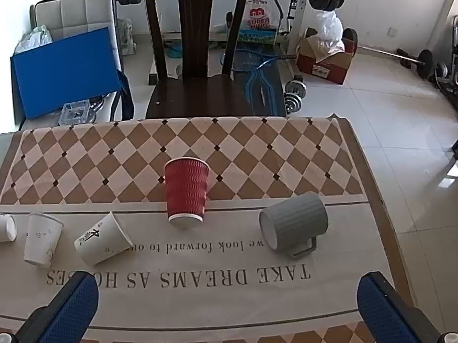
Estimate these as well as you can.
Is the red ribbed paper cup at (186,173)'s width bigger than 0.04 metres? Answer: Yes.
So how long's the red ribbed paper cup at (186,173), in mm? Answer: 125 millimetres.
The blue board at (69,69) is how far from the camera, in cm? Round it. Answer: 111 centimetres.
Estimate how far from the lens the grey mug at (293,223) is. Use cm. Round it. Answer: 51 centimetres.
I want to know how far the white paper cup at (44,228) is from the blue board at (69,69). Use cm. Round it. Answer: 90 centimetres.
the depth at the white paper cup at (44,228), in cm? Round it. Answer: 49 centimetres.
